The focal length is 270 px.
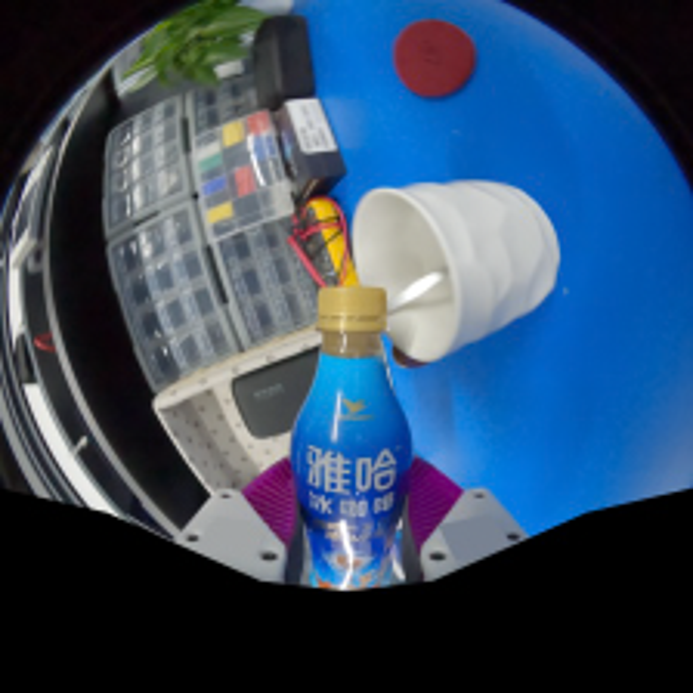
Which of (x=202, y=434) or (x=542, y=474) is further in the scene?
(x=202, y=434)

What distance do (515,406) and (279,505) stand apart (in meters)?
0.195

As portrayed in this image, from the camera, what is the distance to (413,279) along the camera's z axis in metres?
0.156

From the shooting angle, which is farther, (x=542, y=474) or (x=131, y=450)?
(x=131, y=450)

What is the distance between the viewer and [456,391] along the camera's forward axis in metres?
0.269

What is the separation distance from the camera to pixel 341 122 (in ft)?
0.791

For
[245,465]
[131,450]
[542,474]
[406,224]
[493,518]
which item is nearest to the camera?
[493,518]

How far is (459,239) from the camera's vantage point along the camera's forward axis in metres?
0.086

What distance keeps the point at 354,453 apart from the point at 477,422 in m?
0.209

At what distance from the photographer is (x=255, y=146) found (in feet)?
0.975

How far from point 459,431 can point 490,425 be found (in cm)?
6.2

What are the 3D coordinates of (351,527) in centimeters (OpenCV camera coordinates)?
(0.1, 7.6, 9.4)

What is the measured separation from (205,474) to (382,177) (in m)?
0.473

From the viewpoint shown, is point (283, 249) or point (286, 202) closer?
point (286, 202)

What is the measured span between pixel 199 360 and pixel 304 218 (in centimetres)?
27.6

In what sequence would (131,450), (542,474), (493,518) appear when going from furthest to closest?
(131,450)
(542,474)
(493,518)

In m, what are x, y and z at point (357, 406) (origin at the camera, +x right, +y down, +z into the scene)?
(0.003, 0.022, 0.095)

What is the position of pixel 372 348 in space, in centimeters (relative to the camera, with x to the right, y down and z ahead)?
(0.9, 0.1, 10.2)

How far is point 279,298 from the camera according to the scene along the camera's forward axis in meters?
0.425

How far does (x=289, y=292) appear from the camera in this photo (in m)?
0.428

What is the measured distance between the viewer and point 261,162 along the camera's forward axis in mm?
307

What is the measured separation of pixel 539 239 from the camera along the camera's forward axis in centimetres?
9.9

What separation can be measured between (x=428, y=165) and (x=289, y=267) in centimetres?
29.4
